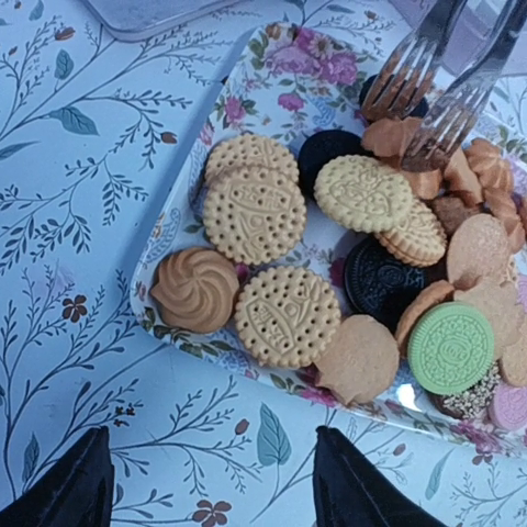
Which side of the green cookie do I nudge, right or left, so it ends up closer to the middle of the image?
right

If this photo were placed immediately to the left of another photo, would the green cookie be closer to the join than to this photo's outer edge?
yes

